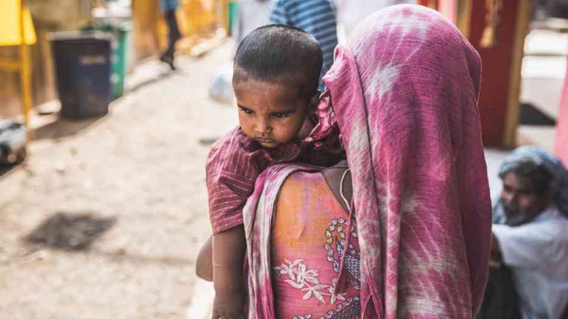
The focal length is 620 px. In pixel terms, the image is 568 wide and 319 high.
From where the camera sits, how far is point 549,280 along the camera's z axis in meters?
3.07

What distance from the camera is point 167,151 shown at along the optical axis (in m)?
7.34

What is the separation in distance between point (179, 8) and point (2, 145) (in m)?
8.07

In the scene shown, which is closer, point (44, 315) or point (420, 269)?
point (420, 269)

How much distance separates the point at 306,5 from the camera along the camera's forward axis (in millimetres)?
3795

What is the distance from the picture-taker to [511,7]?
6237mm

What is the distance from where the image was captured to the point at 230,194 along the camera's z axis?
157 centimetres

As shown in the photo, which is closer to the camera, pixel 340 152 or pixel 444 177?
pixel 444 177

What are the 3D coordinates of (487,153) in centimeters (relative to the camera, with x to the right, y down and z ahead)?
(211, -7, 645)

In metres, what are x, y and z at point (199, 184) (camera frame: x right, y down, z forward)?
(-0.85, 0.25, 6.26)

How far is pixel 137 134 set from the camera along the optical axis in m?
8.07

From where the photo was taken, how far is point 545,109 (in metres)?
9.22

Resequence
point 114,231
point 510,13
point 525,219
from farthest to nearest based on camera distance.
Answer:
point 510,13 > point 114,231 > point 525,219

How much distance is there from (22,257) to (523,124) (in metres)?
6.27

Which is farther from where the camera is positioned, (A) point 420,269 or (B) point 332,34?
(B) point 332,34

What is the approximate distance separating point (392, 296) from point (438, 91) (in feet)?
1.54

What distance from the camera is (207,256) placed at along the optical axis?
1.82 metres

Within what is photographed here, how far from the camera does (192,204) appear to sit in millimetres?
5717

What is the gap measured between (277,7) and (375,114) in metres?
2.61

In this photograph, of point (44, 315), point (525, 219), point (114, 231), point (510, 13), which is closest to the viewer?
point (525, 219)

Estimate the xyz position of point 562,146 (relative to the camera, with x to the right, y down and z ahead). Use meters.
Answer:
(1.54, -0.07, 3.46)

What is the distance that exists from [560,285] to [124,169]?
4.71 meters

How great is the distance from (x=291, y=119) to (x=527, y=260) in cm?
191
